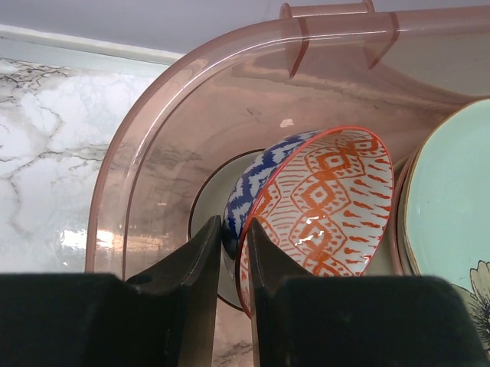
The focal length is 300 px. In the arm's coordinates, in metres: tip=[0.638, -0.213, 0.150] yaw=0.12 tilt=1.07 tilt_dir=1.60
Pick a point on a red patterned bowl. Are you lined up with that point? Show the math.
Red patterned bowl: at (322, 206)
Where the gripper would land if lowered straight down: (234, 224)
Gap right in the picture ≈ 0.060 m
Gap up in the picture ≈ 0.013 m
Picture right, in the arm's axes = (cos(yaw), sin(yaw)) = (cos(0.12), sin(0.12)) = (0.993, 0.120)
Picture up, in the arm's axes = (-sin(yaw), cos(yaw)) = (-0.120, 0.993)
Move = gap right * picture right + gap up * picture up = 0.060 * (0.993, 0.120) + 0.013 * (-0.120, 0.993) = (0.058, 0.020) m
Target = tip + move = (0.638, -0.213) + (0.058, 0.020) = (0.696, -0.193) m
Length of the move = sqrt(0.058^2 + 0.020^2) = 0.061 m
Lined up (within 0.02 m)? 0.061 >= 0.02, so no
